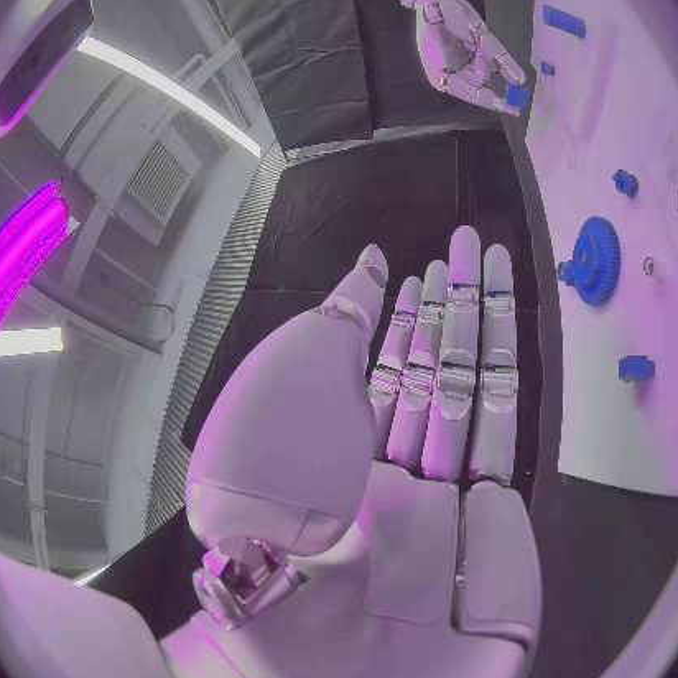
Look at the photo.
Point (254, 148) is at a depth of 1.535 m.
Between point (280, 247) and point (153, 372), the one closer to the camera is point (280, 247).
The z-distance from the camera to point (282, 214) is 1.146 m.
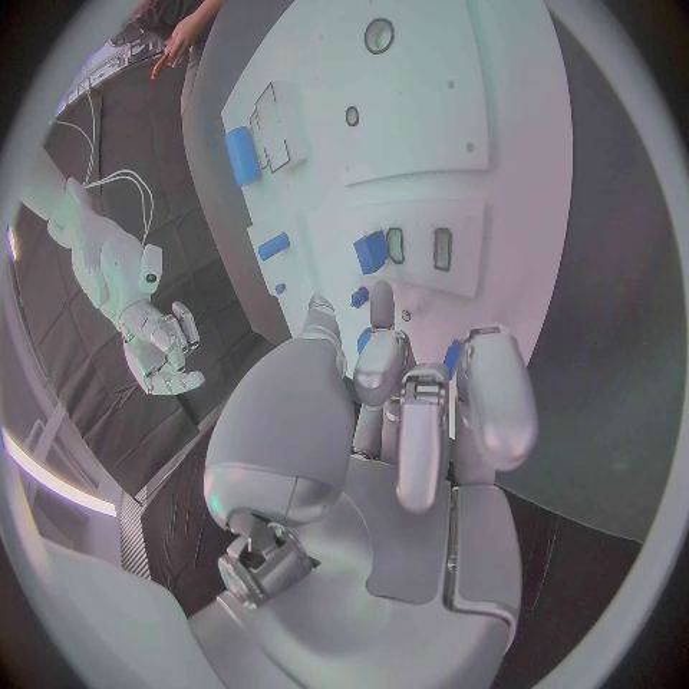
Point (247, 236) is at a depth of 0.327 m.
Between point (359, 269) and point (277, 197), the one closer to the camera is point (359, 269).
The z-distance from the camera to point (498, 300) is 0.106 m.
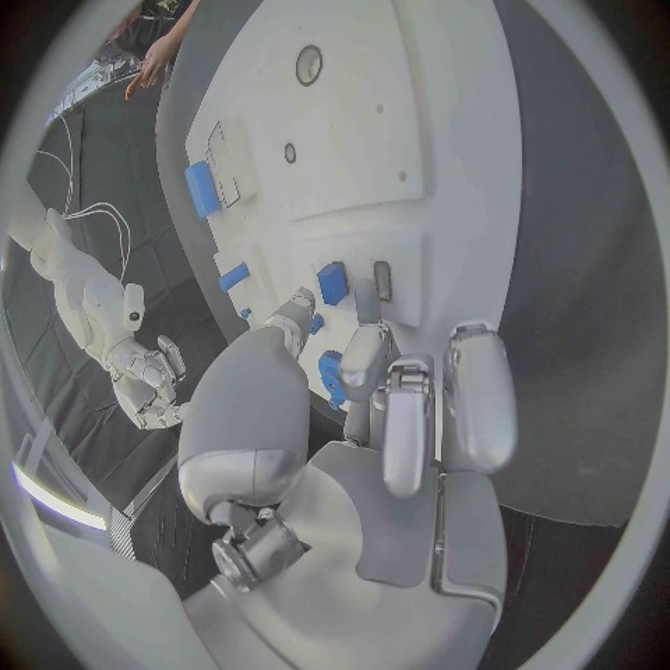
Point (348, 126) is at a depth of 0.078 m.
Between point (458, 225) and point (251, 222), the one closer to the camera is point (458, 225).
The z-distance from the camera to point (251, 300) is 0.249 m.
